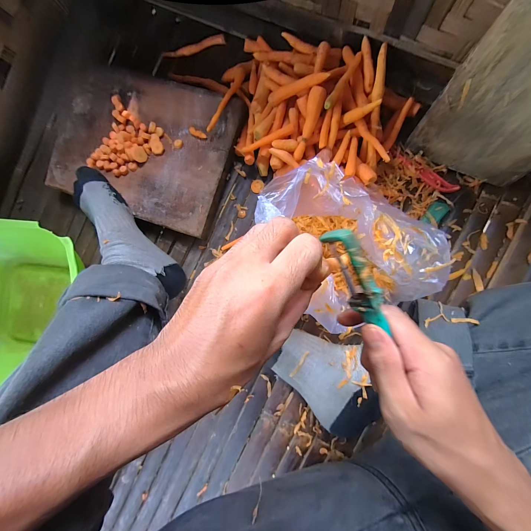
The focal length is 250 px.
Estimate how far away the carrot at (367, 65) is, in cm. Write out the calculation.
Edge pixels: (365, 36), (370, 93)
Physical size ≈ 8.1 cm
Size in pixels = sqrt((370 - 365)^2 + (93 - 36)^2) = 57 px
Depth = focal length * physical size / size in pixels = 250 * 8.1 / 57 = 35.5 cm
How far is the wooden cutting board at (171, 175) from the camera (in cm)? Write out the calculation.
Edge pixels: (56, 121), (226, 174)
Physical size ≈ 30.1 cm
Size in pixels = sqrt((226 - 56)^2 + (174 - 121)^2) = 178 px
Depth = focal length * physical size / size in pixels = 250 * 30.1 / 178 = 42.3 cm
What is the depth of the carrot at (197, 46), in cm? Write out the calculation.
Edge pixels: (163, 57), (224, 37)
Physical size ≈ 11.1 cm
Size in pixels = sqrt((224 - 163)^2 + (57 - 37)^2) = 64 px
Depth = focal length * physical size / size in pixels = 250 * 11.1 / 64 = 43.4 cm
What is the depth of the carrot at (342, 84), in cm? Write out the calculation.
Edge pixels: (361, 53), (324, 109)
Physical size ≈ 9.3 cm
Size in pixels = sqrt((361 - 324)^2 + (109 - 53)^2) = 67 px
Depth = focal length * physical size / size in pixels = 250 * 9.3 / 67 = 34.7 cm
